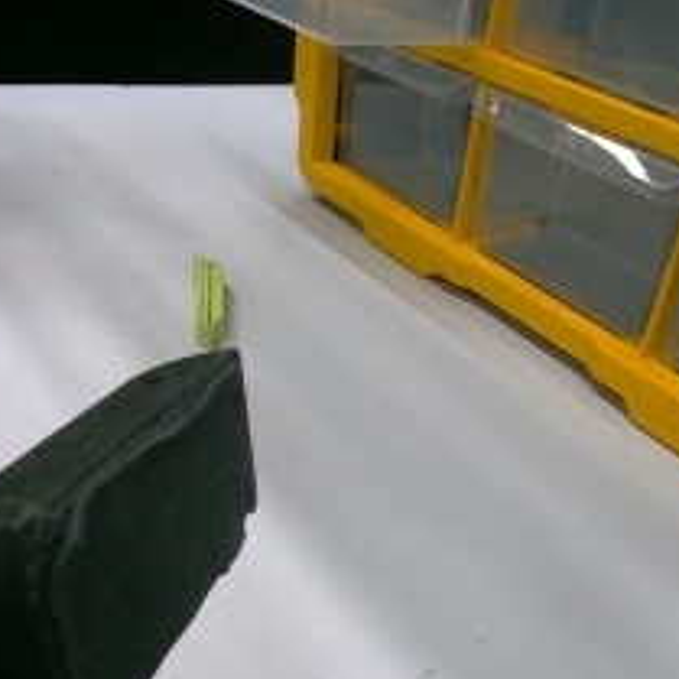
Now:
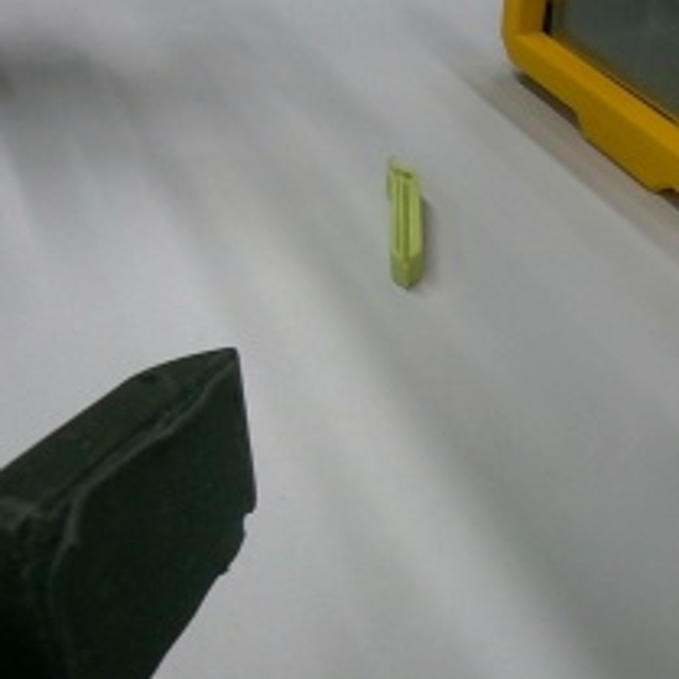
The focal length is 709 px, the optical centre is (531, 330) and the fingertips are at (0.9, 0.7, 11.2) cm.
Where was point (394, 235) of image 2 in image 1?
[199, 309]
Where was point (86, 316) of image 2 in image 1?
out of view
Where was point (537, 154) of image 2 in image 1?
[328, 253]
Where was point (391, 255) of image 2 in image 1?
[196, 324]
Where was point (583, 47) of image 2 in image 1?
[367, 172]
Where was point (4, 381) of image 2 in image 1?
out of view
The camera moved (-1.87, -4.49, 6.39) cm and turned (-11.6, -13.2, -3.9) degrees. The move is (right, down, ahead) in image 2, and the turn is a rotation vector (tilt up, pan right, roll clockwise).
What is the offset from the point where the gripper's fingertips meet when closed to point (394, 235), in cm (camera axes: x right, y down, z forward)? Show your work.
Match in image 1: (199, 309)
Lens distortion: small
With the camera's turn undone = (199, 309) rotated by (11.6, 13.2, 3.9) degrees = (382, 153)
Disparity in y = 153 - 235 = -82 px
Pixels from centre = 153 - 330 = -177 px
Depth = (focal length · move down - pixels from centre · move ahead) / disparity = (709 · (-4.49) - (-177) · 6.39) / (-82) = (-3183.41 - (-1131.03)) / (-82) = -2052.38 / (-82) = 25.0 cm
Right of the camera = (x - centre x) · depth / focal length = (394 - 531) · 25.0 / 709 = -4.8 cm
Down from the camera = (y - centre y) · depth / focal length = (235 - 330) · 25.0 / 709 = -3.3 cm
From the fingertips = (right, down, depth) - fingertips = (-4.8, -3.3, 25.0) - (0.9, 0.7, 11.2) = (-5.7, -4.0, 13.8) cm
Between the fingers? no
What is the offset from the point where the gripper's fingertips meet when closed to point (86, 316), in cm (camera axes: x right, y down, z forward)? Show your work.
Match in image 1: out of view, so can't triangulate
Estimated depth ≈ 21.3 cm
Right of the camera = (x - centre x) · depth / focal length = (86 - 531) · 21.3 / 709 = -13.4 cm
Down from the camera = (y - centre y) · depth / focal length = (316 - 330) · 21.3 / 709 = -0.4 cm
From the fingertips = (right, down, depth) - fingertips = (-13.4, -0.4, 21.3) - (0.9, 0.7, 11.2) = (-14.3, -1.1, 10.1) cm
Between the fingers? no
